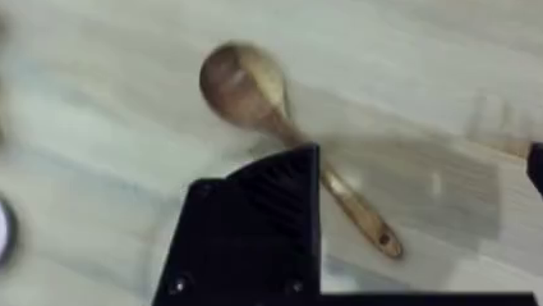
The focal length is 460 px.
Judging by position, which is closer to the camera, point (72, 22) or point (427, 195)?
point (427, 195)

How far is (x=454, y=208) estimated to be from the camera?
39.8 centimetres

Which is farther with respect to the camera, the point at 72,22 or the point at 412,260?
the point at 72,22

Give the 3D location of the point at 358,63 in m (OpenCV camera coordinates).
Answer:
(0.081, -0.083, 0.421)

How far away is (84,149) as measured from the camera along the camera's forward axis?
0.445m

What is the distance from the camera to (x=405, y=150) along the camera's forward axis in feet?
1.338

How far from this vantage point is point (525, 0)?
16.00 inches

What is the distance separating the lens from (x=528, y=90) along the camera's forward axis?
398 mm

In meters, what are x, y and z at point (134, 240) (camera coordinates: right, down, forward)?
(-0.119, 0.076, 0.432)

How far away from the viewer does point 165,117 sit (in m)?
0.439

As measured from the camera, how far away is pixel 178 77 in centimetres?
44.1

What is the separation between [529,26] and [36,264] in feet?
1.624

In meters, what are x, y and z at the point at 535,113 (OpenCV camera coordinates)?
(0.238, -0.035, 0.395)

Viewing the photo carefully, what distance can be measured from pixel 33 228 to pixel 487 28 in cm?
45.0

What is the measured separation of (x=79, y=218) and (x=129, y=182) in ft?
0.176

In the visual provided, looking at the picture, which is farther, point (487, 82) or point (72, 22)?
point (72, 22)

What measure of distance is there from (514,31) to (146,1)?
1.142ft

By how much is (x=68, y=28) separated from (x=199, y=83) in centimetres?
14.3

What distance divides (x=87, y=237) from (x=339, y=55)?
0.279 metres

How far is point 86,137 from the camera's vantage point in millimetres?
446

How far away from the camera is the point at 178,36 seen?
1.463 ft
